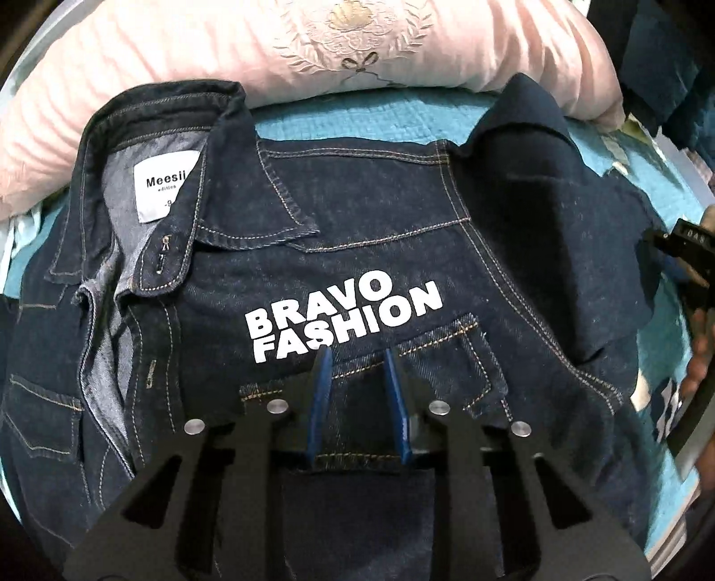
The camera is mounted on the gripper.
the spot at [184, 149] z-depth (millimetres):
147
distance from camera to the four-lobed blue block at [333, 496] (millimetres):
four-lobed blue block not found
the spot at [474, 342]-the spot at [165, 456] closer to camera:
spot at [165, 456]
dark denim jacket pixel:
[358, 250]
